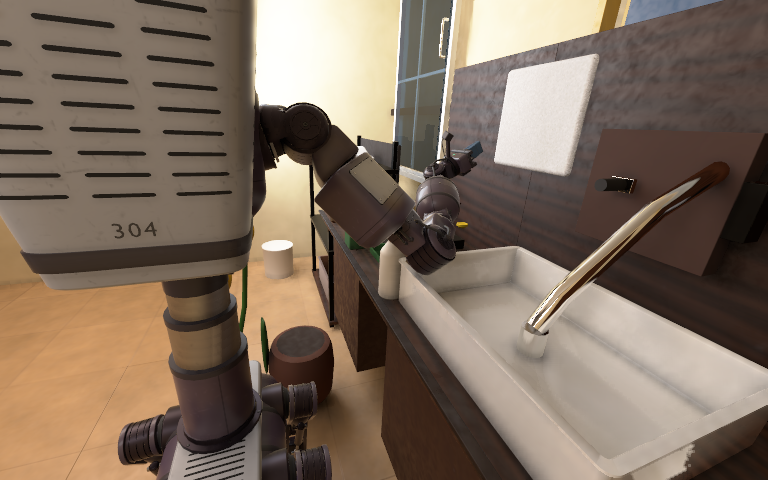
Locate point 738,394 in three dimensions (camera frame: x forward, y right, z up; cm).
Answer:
(52.1, 59.4, -25.9)

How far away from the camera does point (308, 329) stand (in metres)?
1.56

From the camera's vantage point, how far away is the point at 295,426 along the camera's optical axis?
998 millimetres

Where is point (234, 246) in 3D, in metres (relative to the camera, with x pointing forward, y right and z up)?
(0.443, -0.213, -0.009)

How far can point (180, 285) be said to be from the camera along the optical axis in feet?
1.99

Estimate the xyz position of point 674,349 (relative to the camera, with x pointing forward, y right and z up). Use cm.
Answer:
(60.1, 56.1, -21.1)

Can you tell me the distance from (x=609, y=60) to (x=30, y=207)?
1.37 m

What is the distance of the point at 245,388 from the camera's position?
757mm

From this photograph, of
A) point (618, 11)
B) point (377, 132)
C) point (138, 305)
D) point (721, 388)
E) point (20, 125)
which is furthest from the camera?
point (377, 132)

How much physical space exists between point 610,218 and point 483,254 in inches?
15.96

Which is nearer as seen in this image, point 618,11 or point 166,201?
point 166,201

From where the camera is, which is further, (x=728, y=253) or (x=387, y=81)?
(x=387, y=81)

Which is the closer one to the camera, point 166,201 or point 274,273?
point 166,201

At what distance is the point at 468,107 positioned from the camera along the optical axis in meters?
1.65

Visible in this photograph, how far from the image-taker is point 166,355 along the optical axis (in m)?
1.83

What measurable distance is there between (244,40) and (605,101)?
109.7cm

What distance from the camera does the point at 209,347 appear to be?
0.66 m

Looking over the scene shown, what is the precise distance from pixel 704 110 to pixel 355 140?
257.0cm

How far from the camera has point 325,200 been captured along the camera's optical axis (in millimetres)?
622

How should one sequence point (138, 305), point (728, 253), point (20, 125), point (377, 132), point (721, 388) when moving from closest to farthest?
point (20, 125)
point (721, 388)
point (728, 253)
point (138, 305)
point (377, 132)

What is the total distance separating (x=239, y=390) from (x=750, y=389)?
0.97 m

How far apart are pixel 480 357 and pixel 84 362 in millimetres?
2260

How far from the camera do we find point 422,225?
69.4cm
